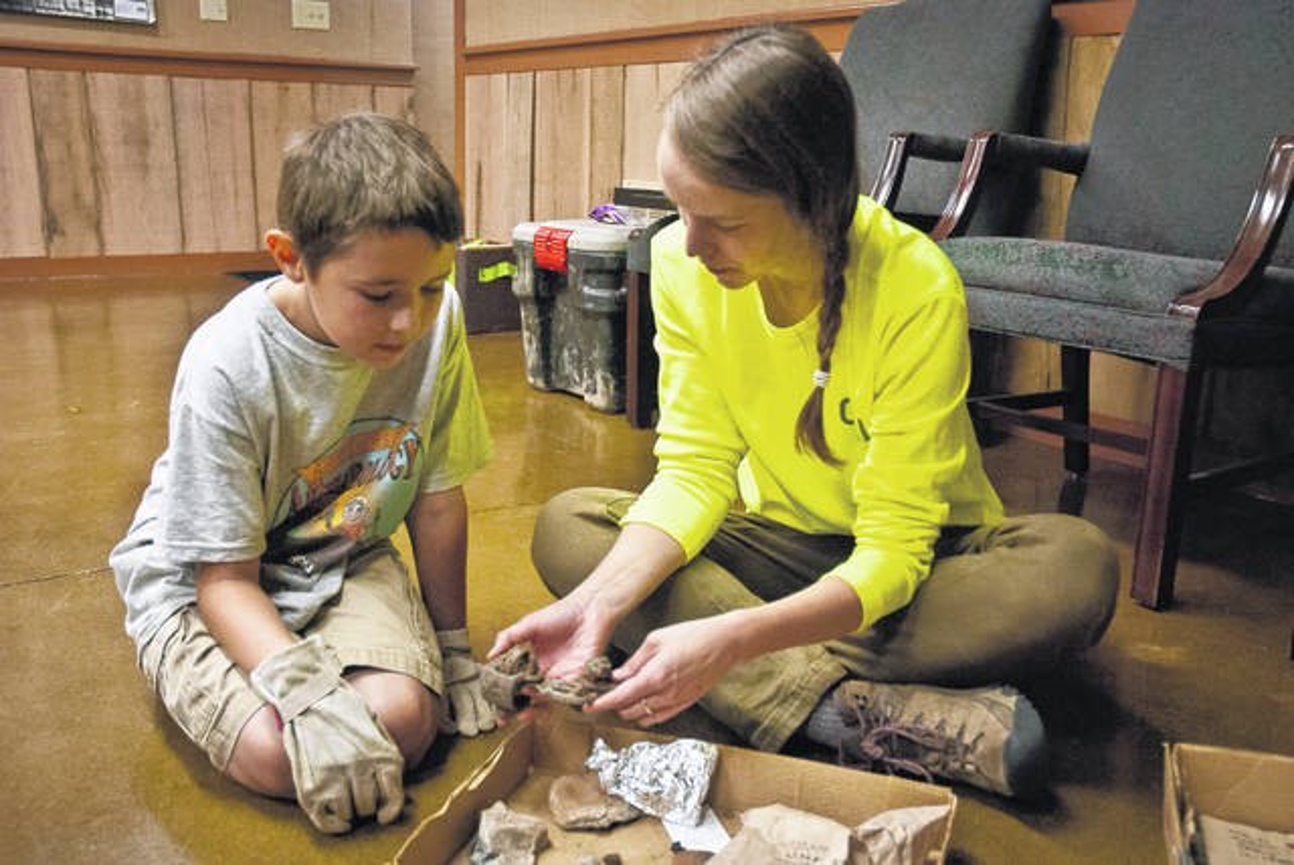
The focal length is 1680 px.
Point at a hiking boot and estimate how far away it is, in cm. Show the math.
Location: (947, 734)
Edges: (836, 704), (1046, 754)
Size in pixels = sqrt((1046 - 836)^2 + (754 - 704)^2) = 216 px
Real size ≈ 24.9 cm
Depth = focal length * real size / size in pixels = 1680 * 24.9 / 216 = 193.7 cm
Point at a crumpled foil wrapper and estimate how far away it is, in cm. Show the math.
Location: (660, 777)
Edges: (585, 762), (708, 785)
Size in pixels = sqrt((708 - 585)^2 + (785 - 762)^2) = 125 px
Real size ≈ 13.7 cm
Depth = focal length * real size / size in pixels = 1680 * 13.7 / 125 = 184.1 cm
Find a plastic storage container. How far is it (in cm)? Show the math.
Location: (573, 308)
Edges: (563, 221), (593, 407)
Size in pixels = sqrt((593 - 563)^2 + (407 - 221)^2) = 188 px
Real size ≈ 38.6 cm
Depth = focal length * real size / size in pixels = 1680 * 38.6 / 188 = 344.9 cm
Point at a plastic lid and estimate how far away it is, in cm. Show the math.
Location: (581, 235)
Edges: (514, 229), (627, 239)
Size in pixels = sqrt((627 - 514)^2 + (239 - 229)^2) = 113 px
Real size ≈ 22.7 cm
Depth = focal length * real size / size in pixels = 1680 * 22.7 / 113 = 337.5 cm
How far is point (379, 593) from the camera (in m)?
2.036
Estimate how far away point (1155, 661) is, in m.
2.230
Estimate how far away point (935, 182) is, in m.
3.090
